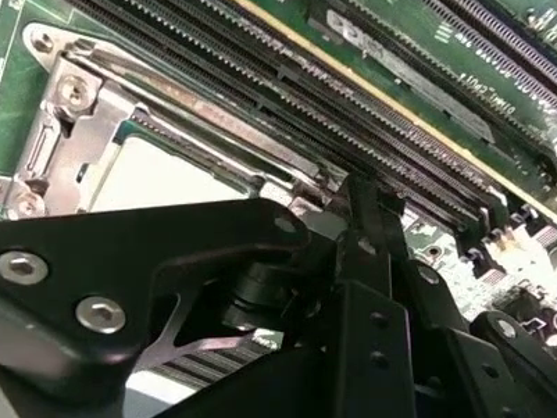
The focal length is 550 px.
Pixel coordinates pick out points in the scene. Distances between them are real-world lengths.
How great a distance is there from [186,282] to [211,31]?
68 mm

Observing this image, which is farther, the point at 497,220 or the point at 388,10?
the point at 497,220

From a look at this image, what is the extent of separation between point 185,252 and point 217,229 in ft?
0.04

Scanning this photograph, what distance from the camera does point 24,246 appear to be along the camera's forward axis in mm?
78

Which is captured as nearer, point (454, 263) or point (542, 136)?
point (542, 136)

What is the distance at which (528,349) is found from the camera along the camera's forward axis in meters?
0.11

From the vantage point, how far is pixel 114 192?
164 mm

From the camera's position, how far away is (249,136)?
154 mm

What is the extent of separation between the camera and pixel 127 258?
84mm

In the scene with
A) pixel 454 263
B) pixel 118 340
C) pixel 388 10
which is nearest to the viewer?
pixel 118 340

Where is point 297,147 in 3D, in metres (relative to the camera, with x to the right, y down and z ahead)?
(0.006, -0.017, 0.156)

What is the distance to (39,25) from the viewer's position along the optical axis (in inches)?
5.58

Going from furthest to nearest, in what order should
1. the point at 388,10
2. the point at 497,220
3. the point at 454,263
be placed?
1. the point at 454,263
2. the point at 497,220
3. the point at 388,10

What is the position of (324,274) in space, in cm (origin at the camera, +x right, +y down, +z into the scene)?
(1.0, 1.4, 11.5)

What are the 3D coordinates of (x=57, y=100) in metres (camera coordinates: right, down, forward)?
(-0.057, -0.028, 0.150)

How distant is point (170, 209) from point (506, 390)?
6.5 cm

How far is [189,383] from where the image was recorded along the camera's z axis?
23.1cm

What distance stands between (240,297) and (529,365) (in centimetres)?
5.9

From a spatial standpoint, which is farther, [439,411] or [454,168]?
[454,168]

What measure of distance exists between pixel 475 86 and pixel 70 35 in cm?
10.3

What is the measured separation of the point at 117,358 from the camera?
0.228 feet

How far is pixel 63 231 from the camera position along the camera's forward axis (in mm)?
84

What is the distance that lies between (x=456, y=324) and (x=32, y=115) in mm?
127
